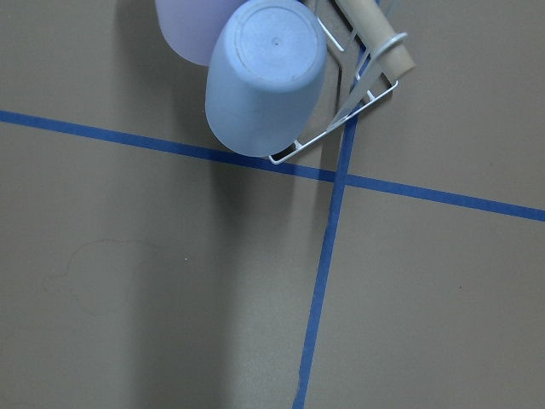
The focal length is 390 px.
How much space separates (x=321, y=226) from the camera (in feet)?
1.19

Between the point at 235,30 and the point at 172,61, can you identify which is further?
the point at 172,61

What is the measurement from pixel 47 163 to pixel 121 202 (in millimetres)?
76

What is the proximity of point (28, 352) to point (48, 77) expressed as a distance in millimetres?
252

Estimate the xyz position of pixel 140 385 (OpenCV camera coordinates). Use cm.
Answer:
(-12.1, 16.8, 36.1)

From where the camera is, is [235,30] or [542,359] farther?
[542,359]

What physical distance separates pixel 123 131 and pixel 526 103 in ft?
1.23

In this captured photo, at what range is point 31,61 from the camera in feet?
1.17

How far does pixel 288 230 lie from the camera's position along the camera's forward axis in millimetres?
363

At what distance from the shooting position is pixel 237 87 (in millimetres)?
211

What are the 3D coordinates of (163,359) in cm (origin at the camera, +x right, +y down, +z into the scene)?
(-10.1, 14.4, 36.1)

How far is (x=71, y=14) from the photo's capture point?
357 millimetres

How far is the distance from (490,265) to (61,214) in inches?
15.67

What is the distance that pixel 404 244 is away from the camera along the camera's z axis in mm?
364

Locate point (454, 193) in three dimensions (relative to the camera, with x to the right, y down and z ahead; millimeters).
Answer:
(169, -9, 365)

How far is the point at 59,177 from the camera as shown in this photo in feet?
1.17

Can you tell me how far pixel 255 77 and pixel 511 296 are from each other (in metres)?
0.32

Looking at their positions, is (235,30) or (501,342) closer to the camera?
(235,30)

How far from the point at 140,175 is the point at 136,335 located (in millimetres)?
147

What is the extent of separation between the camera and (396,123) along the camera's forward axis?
1.193ft

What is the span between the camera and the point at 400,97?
1.193 ft
